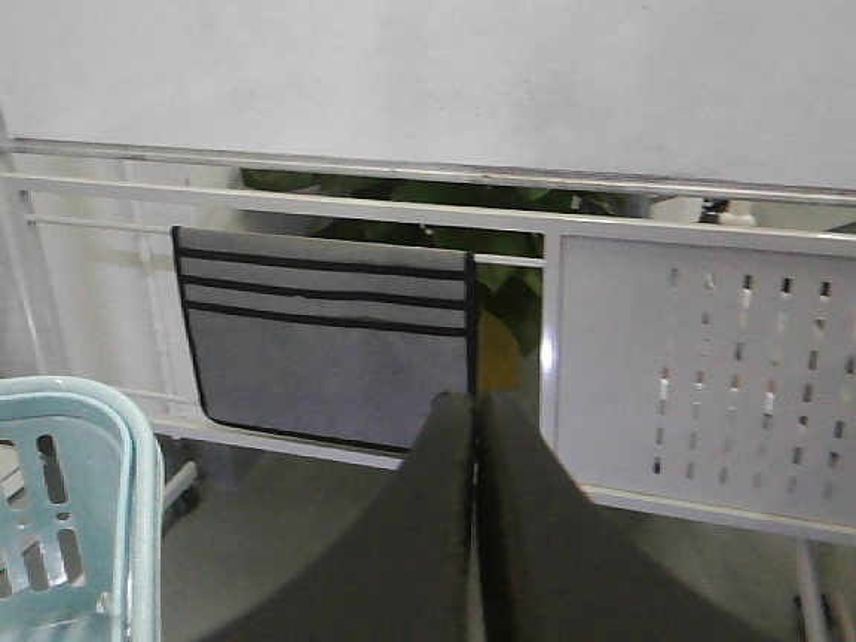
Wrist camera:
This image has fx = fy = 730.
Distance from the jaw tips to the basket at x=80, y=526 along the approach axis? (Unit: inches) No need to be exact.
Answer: About 8 in.
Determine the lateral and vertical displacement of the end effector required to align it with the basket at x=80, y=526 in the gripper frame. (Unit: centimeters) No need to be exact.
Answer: Left 20 cm, down 20 cm.
